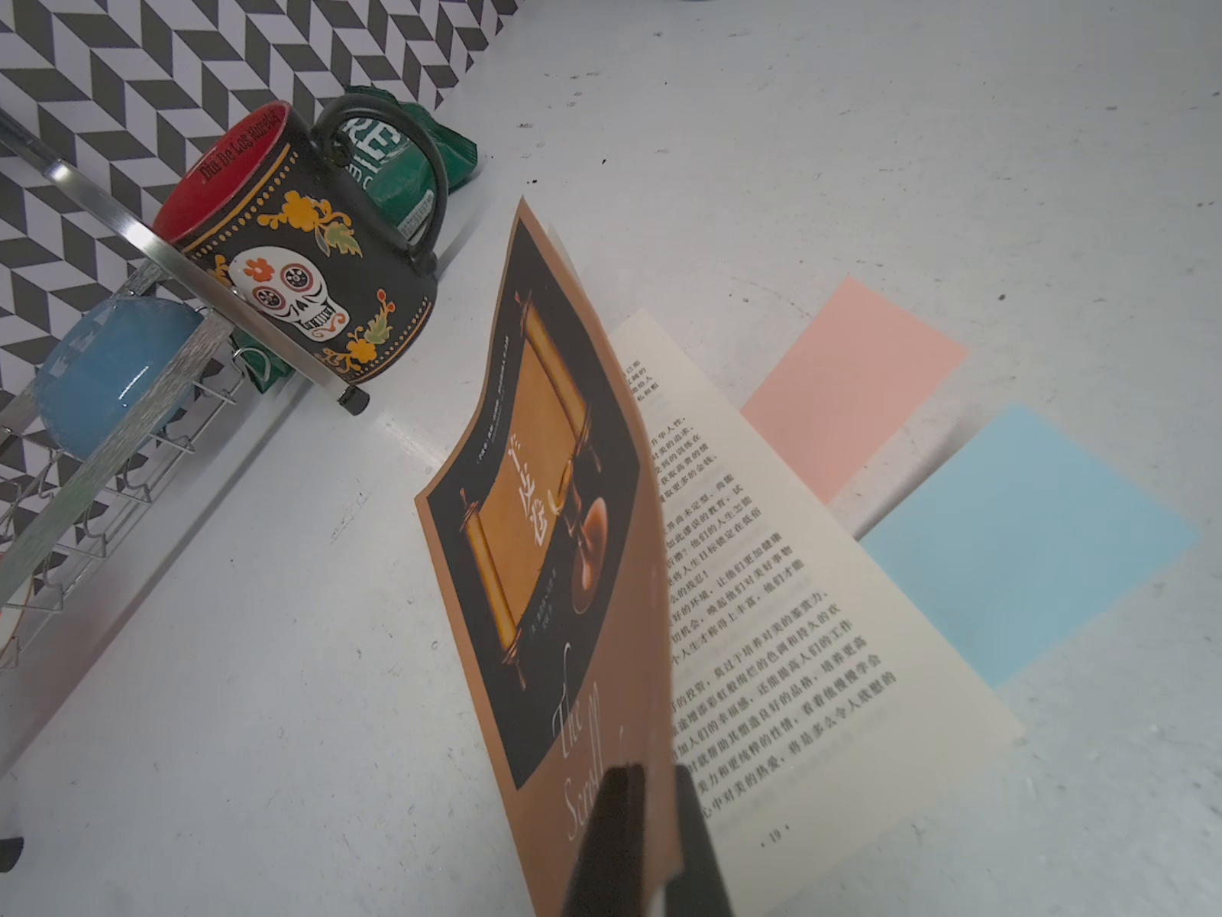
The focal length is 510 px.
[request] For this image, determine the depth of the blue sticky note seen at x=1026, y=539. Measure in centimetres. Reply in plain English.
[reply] The range from the camera to the blue sticky note seen at x=1026, y=539 is 15.2 cm.
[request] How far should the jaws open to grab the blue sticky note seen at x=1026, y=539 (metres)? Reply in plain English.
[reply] The blue sticky note seen at x=1026, y=539 is approximately 0.067 m in width.
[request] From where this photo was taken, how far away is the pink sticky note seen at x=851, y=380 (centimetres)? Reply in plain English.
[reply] The distance between the lens and the pink sticky note seen at x=851, y=380 is 19.5 cm.
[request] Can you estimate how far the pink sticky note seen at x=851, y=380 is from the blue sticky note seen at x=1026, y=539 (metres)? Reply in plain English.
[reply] Going straight from the blue sticky note seen at x=1026, y=539 to the pink sticky note seen at x=851, y=380 covers 0.074 m.
